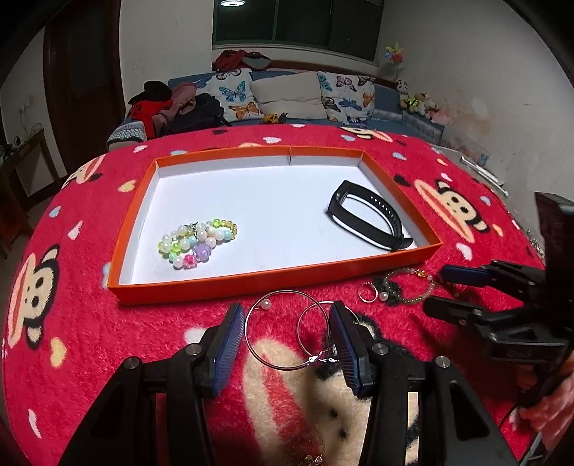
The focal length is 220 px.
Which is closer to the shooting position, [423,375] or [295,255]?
[423,375]

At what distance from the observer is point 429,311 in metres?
0.146

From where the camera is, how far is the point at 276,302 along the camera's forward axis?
16.6 cm

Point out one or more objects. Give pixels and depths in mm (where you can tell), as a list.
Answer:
- orange tray (251, 281): 150 mm
- red blanket (72, 323)

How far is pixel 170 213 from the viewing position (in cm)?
21.4

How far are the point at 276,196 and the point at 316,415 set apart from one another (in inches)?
8.47

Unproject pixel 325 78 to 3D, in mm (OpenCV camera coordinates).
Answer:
(318, -1419, 1408)

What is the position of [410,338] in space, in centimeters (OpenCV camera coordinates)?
(10.1, 7.3, 15.1)

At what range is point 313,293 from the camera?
0.173m

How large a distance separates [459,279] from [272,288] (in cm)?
18.8

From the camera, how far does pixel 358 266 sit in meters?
0.170

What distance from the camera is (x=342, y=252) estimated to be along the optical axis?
202 millimetres

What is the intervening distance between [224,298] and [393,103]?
2.528 m

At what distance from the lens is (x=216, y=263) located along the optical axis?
0.181 metres

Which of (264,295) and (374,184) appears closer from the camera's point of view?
(264,295)

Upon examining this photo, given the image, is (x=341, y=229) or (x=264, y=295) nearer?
(x=264, y=295)

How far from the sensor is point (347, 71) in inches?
75.87

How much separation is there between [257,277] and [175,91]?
159.6 centimetres
